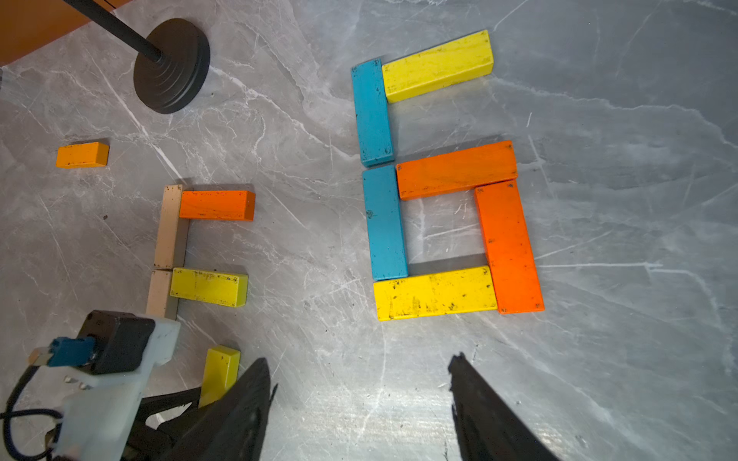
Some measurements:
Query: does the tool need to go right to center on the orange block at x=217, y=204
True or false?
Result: false
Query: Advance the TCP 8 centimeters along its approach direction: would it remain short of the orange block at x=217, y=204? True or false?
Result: true
